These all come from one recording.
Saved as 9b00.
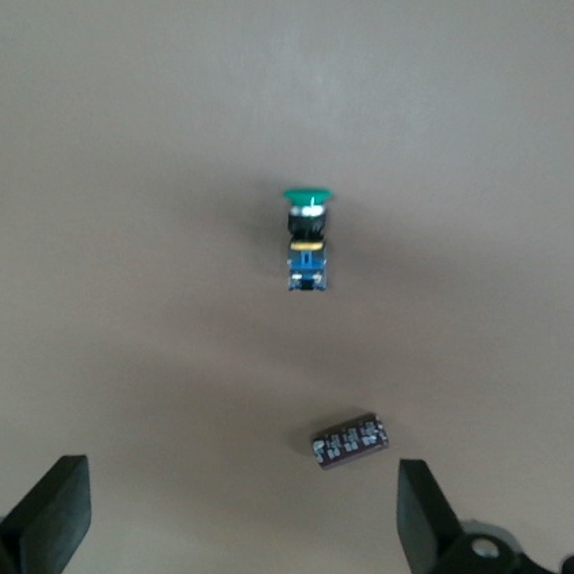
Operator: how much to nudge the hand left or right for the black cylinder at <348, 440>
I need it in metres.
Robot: Right: 0.070 m.
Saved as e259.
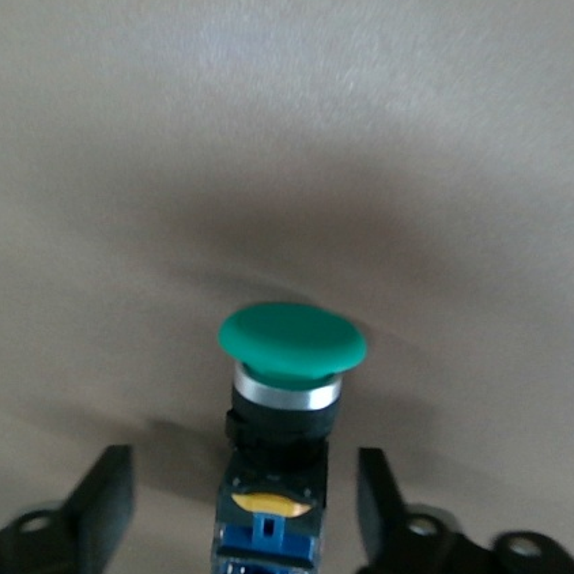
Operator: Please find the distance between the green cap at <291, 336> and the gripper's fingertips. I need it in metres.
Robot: 0.054 m.
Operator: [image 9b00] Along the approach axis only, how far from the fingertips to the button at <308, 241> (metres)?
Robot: 0.255 m.
